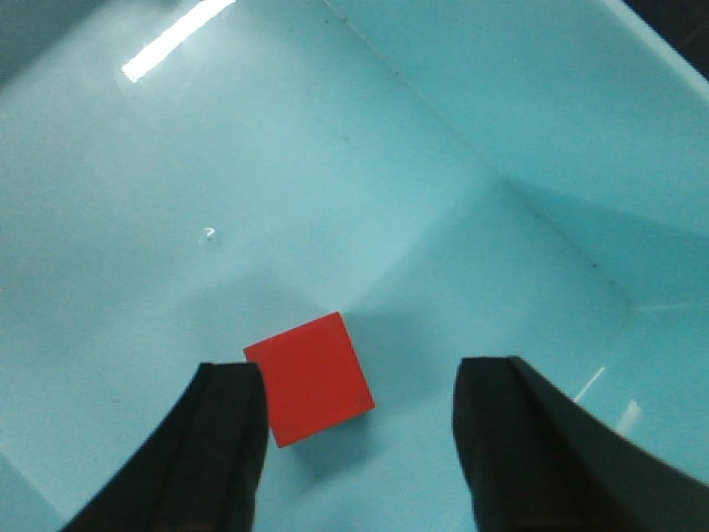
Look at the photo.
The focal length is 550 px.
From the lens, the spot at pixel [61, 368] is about 216 millimetres away.
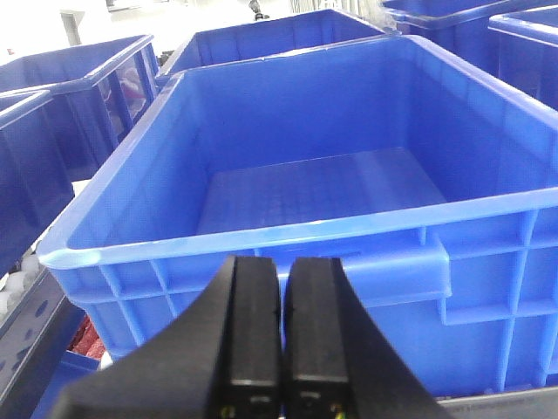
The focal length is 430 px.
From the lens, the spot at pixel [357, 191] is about 542 millimetres away.
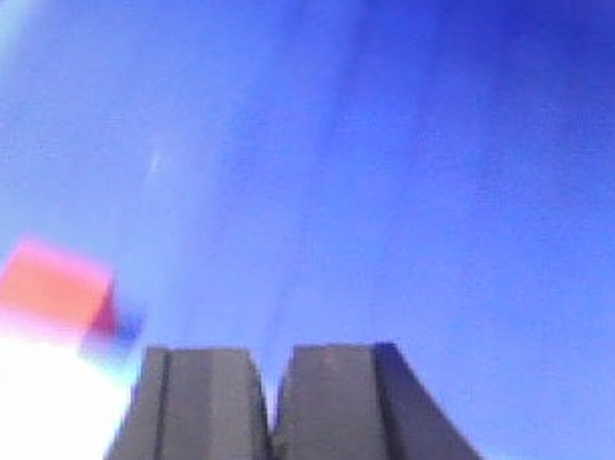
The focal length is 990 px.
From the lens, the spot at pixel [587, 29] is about 467 millimetres away.
